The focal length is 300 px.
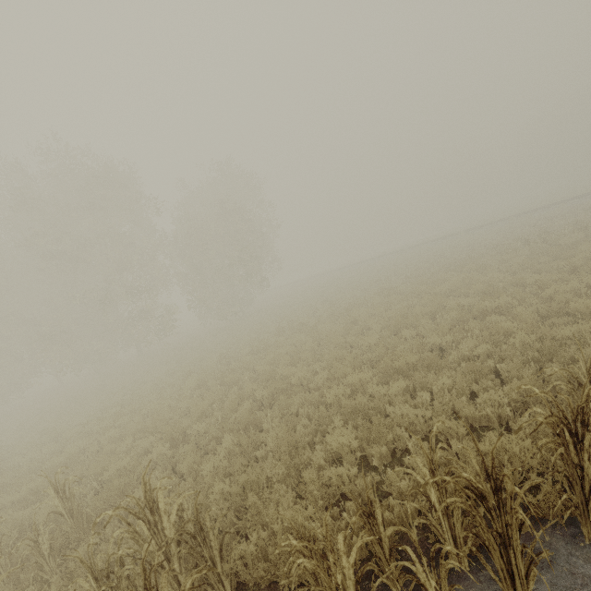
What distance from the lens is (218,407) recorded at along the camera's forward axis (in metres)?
9.38

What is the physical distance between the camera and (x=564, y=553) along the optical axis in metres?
3.22

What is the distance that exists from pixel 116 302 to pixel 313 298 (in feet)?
53.4

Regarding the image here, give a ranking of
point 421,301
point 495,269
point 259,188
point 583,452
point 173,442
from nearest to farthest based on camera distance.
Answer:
point 583,452, point 173,442, point 421,301, point 495,269, point 259,188

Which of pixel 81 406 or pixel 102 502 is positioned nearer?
pixel 102 502

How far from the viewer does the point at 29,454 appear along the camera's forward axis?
10.7 m

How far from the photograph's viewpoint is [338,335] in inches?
497

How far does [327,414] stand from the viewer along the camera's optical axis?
677 cm

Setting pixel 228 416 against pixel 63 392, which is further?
pixel 63 392

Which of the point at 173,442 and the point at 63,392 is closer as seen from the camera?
the point at 173,442

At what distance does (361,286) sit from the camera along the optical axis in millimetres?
23281

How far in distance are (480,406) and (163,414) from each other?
9350 mm

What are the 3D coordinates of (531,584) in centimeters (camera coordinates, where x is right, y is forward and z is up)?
(213, 267, -260)

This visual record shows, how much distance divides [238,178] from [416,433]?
33597 millimetres

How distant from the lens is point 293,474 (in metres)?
5.30

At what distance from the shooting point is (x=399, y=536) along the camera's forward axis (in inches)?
156

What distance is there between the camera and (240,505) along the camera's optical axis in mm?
5262

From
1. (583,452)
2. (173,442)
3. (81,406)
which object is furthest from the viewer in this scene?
(81,406)

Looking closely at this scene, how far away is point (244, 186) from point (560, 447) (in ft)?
110

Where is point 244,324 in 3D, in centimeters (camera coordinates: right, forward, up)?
(-446, 2570, -253)
